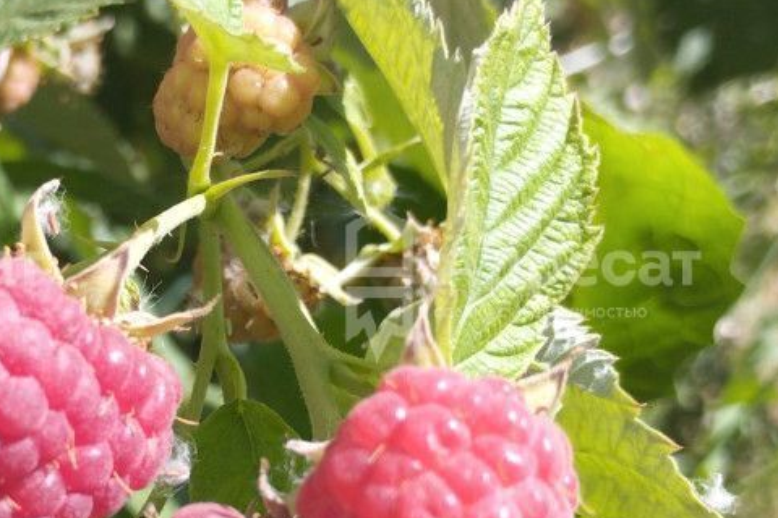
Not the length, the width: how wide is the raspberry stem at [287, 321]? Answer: ~0.1 in
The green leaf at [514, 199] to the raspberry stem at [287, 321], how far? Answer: ~0.8 in
